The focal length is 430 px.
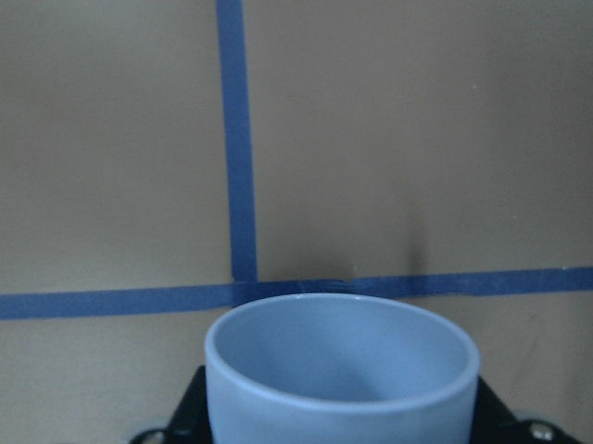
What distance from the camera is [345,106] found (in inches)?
6.61

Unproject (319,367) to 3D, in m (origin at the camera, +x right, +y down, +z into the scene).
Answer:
(0.008, 0.052, 0.155)

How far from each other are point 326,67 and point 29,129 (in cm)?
11.6

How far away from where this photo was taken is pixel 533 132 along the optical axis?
172mm

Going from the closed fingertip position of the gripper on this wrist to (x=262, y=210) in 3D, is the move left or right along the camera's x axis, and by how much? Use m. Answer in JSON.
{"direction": "left", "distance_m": 0.026}

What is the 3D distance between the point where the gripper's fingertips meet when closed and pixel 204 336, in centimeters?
5.2

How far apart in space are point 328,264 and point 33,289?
11.5 centimetres

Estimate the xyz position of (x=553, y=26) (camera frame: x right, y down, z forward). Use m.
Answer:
(0.102, -0.079, 0.170)

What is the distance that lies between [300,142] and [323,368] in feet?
0.280

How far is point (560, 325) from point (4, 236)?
22.4cm

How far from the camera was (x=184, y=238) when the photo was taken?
16.7cm

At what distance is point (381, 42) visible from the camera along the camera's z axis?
0.167 m

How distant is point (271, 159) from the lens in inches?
6.60

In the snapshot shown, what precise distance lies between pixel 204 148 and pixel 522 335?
14.8cm

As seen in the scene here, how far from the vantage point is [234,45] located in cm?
16.5

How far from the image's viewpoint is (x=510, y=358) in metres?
0.176

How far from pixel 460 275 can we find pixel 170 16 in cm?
15.2

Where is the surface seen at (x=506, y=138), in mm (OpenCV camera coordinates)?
(83, -34, 171)

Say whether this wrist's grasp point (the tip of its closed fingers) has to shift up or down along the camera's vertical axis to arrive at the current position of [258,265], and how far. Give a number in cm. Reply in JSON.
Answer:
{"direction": "up", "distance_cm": 4.1}

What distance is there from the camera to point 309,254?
0.558 feet

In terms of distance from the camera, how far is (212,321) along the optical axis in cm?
16.9

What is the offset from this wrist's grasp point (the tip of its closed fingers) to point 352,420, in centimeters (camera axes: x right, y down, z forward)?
(0.0, -1.2, -6.1)
